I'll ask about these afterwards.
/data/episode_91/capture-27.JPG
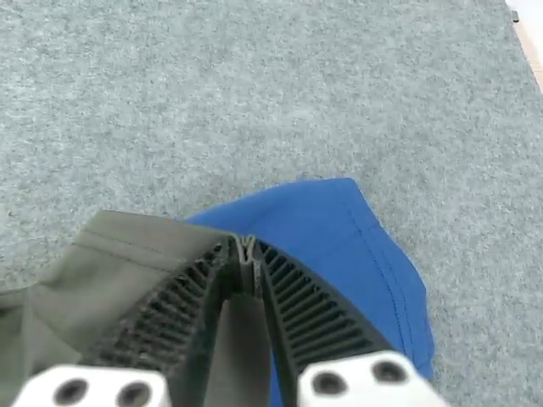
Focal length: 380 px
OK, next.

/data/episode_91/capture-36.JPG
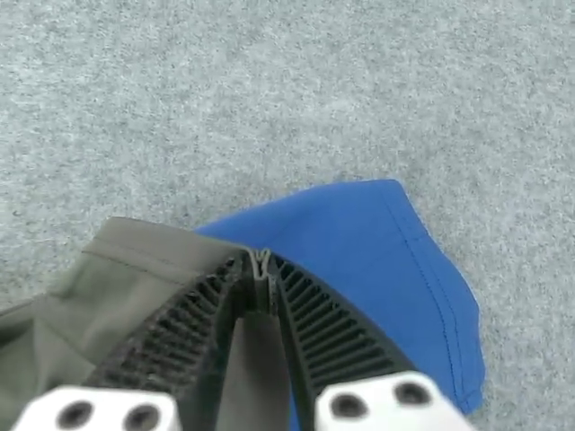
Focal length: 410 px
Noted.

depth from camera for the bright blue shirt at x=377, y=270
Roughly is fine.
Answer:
approximately 224 mm
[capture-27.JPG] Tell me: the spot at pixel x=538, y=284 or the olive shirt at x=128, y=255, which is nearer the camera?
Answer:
the olive shirt at x=128, y=255
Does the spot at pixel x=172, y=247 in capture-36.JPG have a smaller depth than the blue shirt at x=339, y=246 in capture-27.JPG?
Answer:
yep
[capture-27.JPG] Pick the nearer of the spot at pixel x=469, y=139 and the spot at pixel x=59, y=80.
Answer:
the spot at pixel x=59, y=80
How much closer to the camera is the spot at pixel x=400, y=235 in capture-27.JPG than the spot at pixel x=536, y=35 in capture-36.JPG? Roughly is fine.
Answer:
56 mm
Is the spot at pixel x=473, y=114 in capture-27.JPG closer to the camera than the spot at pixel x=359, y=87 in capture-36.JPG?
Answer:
nope
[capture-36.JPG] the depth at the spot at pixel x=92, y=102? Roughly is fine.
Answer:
approximately 250 mm
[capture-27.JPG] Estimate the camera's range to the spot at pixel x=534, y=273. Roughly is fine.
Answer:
approximately 306 mm
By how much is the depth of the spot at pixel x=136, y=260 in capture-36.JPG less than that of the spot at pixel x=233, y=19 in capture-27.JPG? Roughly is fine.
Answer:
147 mm
